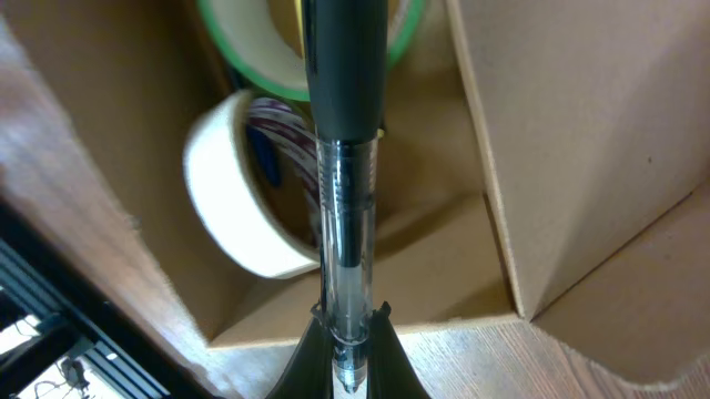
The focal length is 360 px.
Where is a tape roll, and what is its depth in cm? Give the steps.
Location: (250, 234)
Edges: (207, 113), (275, 278)
Apparent span = √((275 − 207)² + (278 − 113)²) = 178 px
Physical span ≈ 7.5 cm
Distance = focal length × physical span ÷ apparent span = 360 × 7.5 ÷ 178 = 15.2 cm
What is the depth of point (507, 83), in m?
0.10
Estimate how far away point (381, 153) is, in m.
0.21
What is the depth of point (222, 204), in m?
0.14
